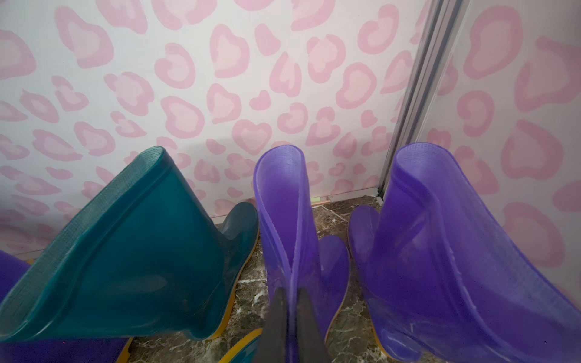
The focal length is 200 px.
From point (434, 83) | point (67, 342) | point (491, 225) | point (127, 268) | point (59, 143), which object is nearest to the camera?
point (491, 225)

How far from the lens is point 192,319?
286 millimetres

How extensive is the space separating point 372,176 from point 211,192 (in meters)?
0.394

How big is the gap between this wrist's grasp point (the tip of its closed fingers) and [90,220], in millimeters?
187

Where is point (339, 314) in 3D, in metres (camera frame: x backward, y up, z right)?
(-0.347, -0.210, 0.088)

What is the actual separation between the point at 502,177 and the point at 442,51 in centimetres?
18.4

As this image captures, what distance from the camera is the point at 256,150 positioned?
1.353ft

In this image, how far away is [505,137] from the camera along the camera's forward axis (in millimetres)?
252

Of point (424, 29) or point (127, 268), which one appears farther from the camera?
point (424, 29)

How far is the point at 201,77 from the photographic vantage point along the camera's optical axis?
0.311 m

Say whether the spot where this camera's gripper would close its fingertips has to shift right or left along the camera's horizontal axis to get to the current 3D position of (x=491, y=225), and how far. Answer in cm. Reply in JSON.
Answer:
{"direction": "right", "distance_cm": 15.1}

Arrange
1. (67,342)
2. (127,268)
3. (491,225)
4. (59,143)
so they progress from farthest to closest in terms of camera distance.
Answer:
(59,143)
(67,342)
(127,268)
(491,225)

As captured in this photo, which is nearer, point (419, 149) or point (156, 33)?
point (419, 149)

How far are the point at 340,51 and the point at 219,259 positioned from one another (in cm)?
35.8

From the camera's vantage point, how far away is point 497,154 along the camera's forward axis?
0.866 ft

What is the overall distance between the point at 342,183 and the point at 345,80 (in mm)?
241

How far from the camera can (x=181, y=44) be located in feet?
0.922

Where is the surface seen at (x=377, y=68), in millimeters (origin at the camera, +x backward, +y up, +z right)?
(-333, 175, 146)

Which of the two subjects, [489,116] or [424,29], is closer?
[489,116]

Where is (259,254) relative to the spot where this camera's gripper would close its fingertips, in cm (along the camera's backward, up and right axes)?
(-33.7, -9.3, -6.1)

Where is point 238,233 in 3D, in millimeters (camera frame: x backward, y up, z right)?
(-398, -94, -97)

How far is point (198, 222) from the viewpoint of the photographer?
27.7 centimetres

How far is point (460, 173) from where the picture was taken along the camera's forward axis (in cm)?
18.1

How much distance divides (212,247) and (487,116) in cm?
42.0

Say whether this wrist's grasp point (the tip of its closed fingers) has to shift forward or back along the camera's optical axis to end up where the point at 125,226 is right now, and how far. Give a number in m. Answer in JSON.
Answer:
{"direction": "forward", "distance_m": 0.097}

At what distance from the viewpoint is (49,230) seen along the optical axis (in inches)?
19.22

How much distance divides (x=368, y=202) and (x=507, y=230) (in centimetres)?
23.9
